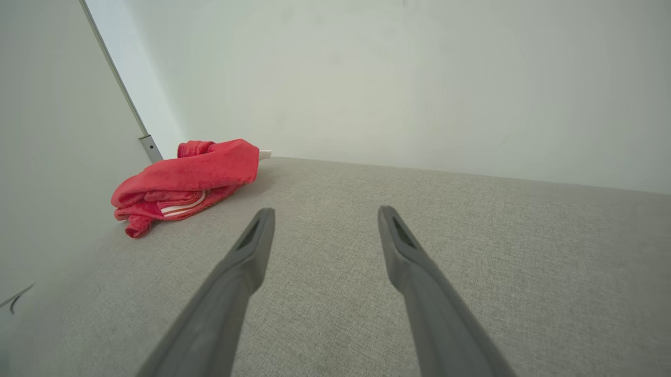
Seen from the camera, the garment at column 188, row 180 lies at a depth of 35.4 cm.
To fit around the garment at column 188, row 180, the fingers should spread 8.1 cm.
